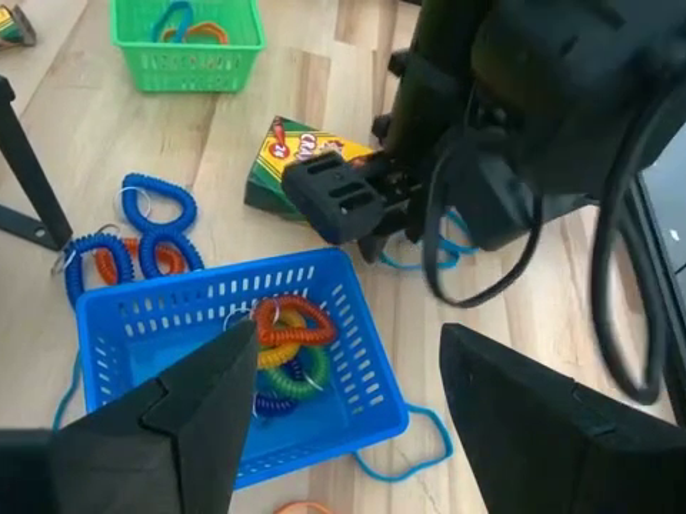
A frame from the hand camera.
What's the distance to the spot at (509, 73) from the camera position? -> 17.6 cm
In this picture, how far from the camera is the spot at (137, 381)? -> 26.8 cm
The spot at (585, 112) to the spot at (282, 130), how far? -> 24.3 cm
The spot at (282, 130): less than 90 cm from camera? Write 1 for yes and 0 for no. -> 1
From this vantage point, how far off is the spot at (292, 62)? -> 44.1 cm
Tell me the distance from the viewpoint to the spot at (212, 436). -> 7.1 cm
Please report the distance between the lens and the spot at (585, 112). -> 15.8 cm
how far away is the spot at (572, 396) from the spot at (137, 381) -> 25.8 cm
